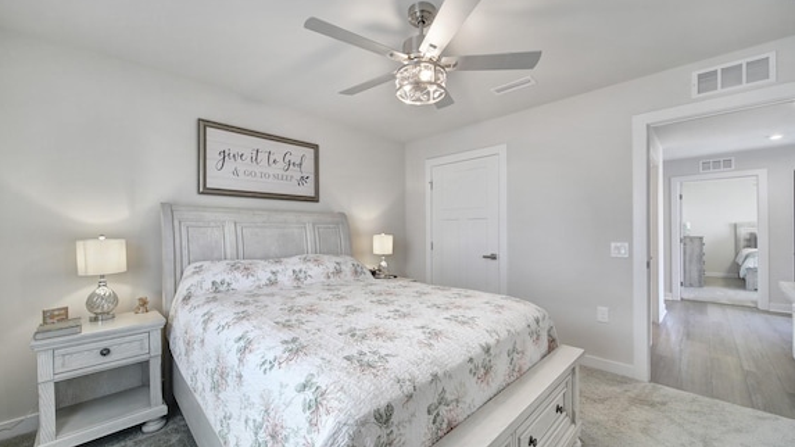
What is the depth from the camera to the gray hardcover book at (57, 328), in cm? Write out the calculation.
Edges: (34, 333), (81, 325)
Real span parallel to the image plane ≈ 26.5 cm
Span in the image = √((81 − 34)² + (333 − 325)²) = 48 px
Focal length ≈ 330 px
Distance from the camera = focal length × real span / span in the image = 330 × 26.5 / 48 = 182.2 cm
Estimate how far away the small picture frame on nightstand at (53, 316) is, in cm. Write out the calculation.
Edges: (42, 317), (68, 313)
Real span parallel to the image plane ≈ 15.9 cm
Span in the image = √((68 − 42)² + (317 − 313)²) = 26 px
Distance from the camera = focal length × real span / span in the image = 330 × 15.9 / 26 = 201.8 cm
